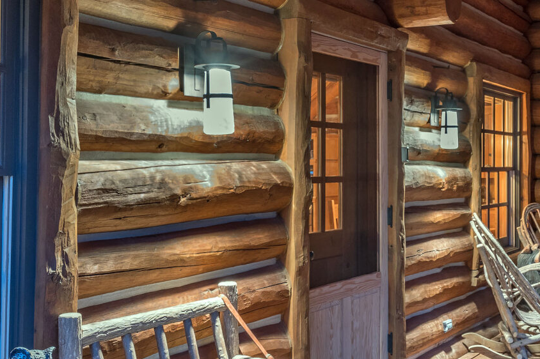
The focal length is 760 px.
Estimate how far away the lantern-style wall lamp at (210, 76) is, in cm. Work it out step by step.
Endpoints: (210, 30), (207, 134)
Actual size ≈ 39.0 cm
Size in pixels = √((210 - 207)² + (134 - 30)²) = 104 px
Depth = focal length × actual size / size in pixels = 760 × 39.0 / 104 = 285.0 cm
